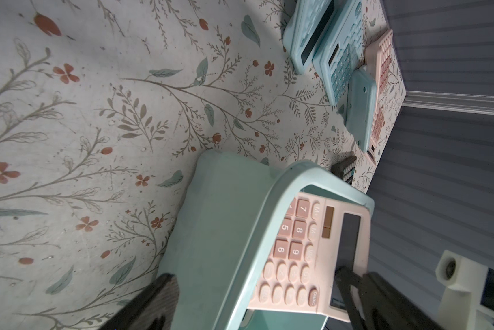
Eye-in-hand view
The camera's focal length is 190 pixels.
How much further along its pointing direction must the tool tip go to reach the level of the blue calculator @ column 308, row 23? [cm] Roughly is fine.

About 19 centimetres.

Looking at the image, is the blue calculator @ column 308, row 23 situated on the gripper's left or right?

Right.

Up or down, and how much, to bring the fingers in line with the blue calculator @ column 308, row 23 in the wrist camera picture? [cm] Roughly is fine.

Up: 13 centimetres.

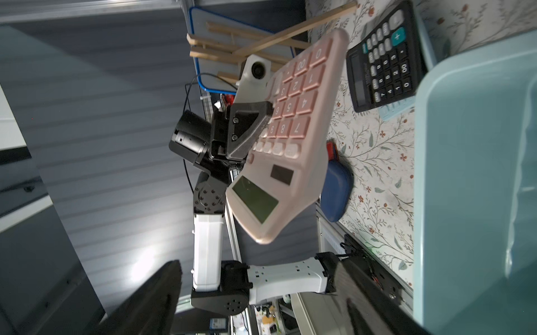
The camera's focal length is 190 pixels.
How much further along its pointing direction must the tool tip go to reach the level of the pink calculator @ column 278, row 183? [cm] Roughly is fine.

About 6 centimetres.

Looking at the image, is the black calculator @ column 386, row 69 situated on the gripper's left or right?

Right.

Up or down, and how much, to bring the fingers in line with the black calculator @ column 386, row 69 in the wrist camera picture? [cm] Roughly is fine.

Up: 8 centimetres.

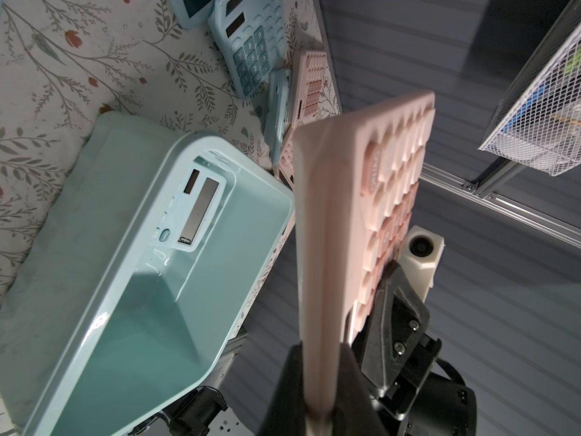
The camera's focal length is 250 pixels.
How much further along its pointing direction must the tool tip go to reach the level of the calculator @ column 247, row 23? [cm] Roughly is fine.

About 31 centimetres.

Looking at the image, is the calculator @ column 247, row 23 situated on the gripper's left or right?

Left.

Up or down, and how much, to bring the fingers in line with the calculator @ column 247, row 23 in the wrist camera picture? [cm] Roughly is fine.

Up: 15 centimetres.

